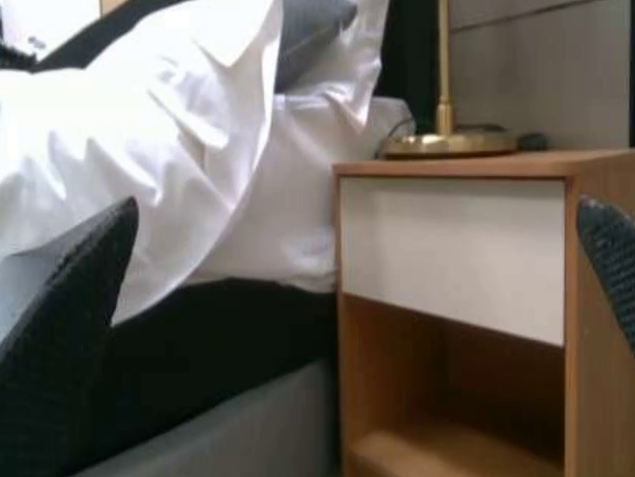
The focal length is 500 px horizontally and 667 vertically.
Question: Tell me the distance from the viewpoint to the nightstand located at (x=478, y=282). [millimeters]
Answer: Approximately 690 millimeters.

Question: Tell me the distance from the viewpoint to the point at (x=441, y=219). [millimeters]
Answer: Approximately 722 millimeters.

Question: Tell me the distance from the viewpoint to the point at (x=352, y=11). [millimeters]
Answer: Approximately 877 millimeters.

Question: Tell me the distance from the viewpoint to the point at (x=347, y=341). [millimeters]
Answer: Approximately 909 millimeters.

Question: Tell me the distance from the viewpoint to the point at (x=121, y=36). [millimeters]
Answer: Approximately 653 millimeters.

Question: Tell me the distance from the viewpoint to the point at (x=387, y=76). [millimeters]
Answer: Approximately 1041 millimeters.

